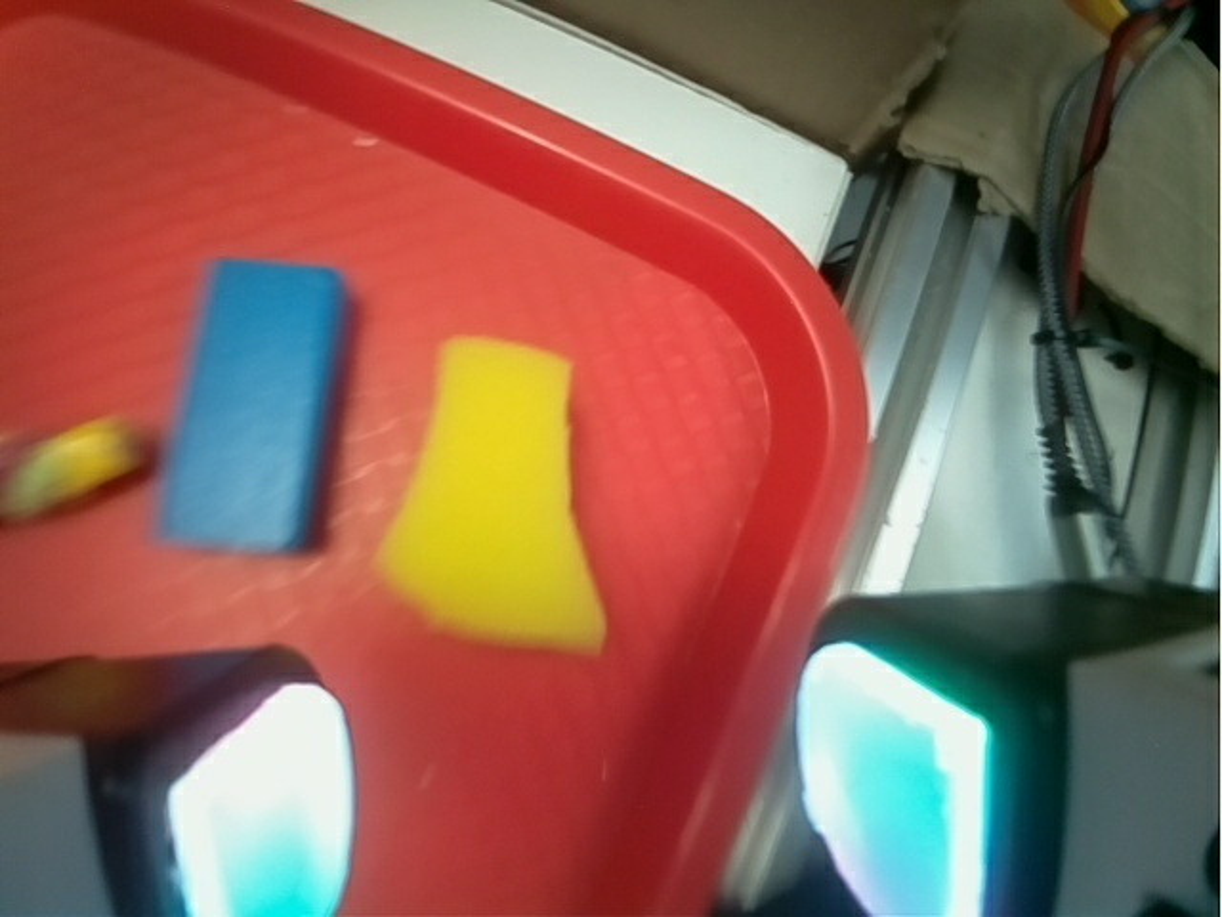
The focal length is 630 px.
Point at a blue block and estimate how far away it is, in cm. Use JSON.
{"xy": [252, 407], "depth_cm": 12.8}
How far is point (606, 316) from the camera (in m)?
0.15
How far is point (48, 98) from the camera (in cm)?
14.4
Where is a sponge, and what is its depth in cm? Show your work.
Location: (493, 493)
Endpoints: (488, 641), (515, 343)
Apparent span = sqrt((515 - 488)^2 + (641 - 343)^2) = 299 px
True span ≈ 5.8 cm
Distance from the camera = focal length * true span / apparent span = 630 * 5.8 / 299 = 12.2 cm
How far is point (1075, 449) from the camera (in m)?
0.16
